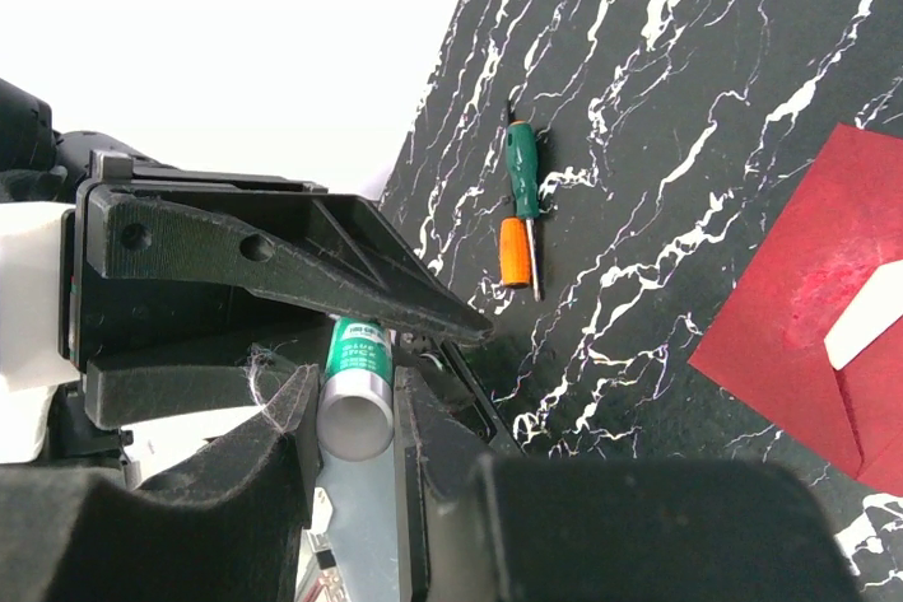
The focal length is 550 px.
Prompt: Side offset from my fingertips to the dark red paper envelope? Reply in plain English.
Response: The horizontal offset in the image from the tool tip to the dark red paper envelope is 26.3 centimeters to the right.

Prompt: The gripper needs to line up with the screwdriver at (522, 159); what side-to-side move does that take? Reply in plain English.
Response: The off-center distance of the screwdriver at (522, 159) from the gripper centerline is 13.3 centimeters to the right.

Prompt: how far ahead of the gripper tips is the dark red paper envelope along its axis
Reply in plain English.
Response: The gripper's remaining advance to be level with the dark red paper envelope is 14.1 centimeters.

Prompt: if the hand moves 20 centimeters straight ahead, does it still fall short of the screwdriver at (522, 159)
Response: yes

